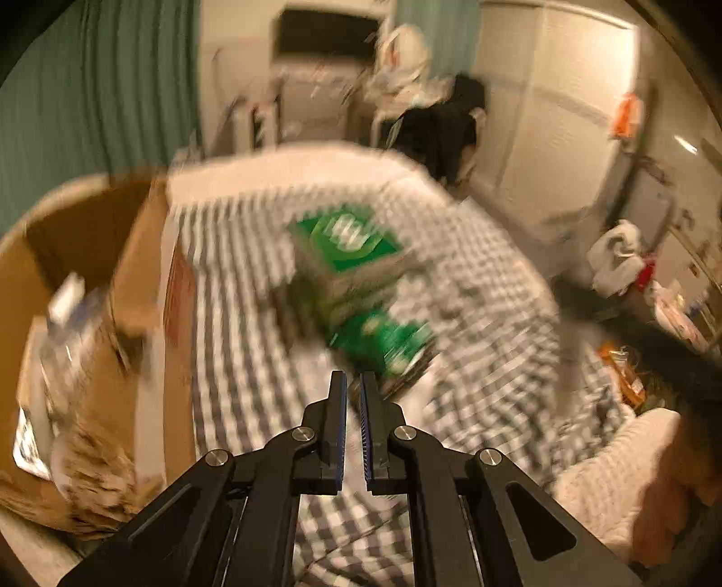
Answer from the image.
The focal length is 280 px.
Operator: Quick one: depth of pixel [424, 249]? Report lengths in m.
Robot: It's roughly 0.346 m from the lens.
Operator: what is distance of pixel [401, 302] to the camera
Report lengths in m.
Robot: Looks like 0.301 m.
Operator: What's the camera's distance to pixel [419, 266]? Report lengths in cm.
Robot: I'd estimate 32.8 cm.
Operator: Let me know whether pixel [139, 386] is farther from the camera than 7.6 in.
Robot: No.
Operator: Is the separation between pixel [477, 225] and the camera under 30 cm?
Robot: No.
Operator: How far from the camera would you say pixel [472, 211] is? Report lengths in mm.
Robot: 403 mm.
